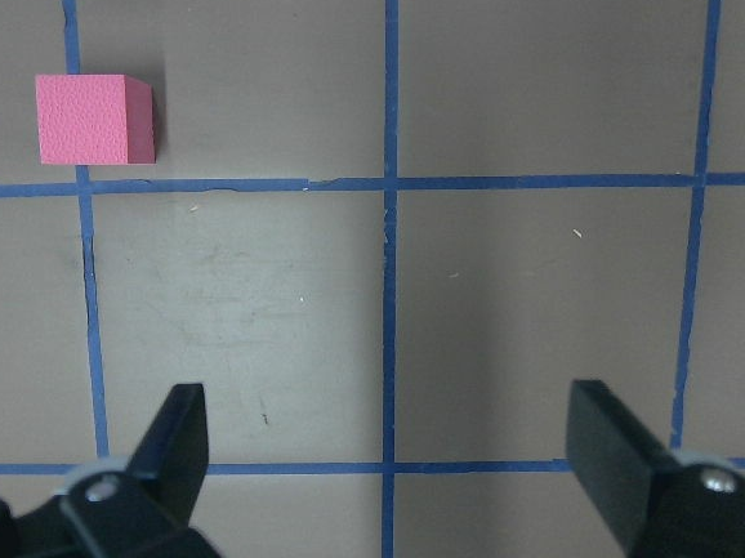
**Determine the physical width of the pinkish-red block.**
3.0 inches.

**Depth reading at the pinkish-red block?**
16.0 inches.

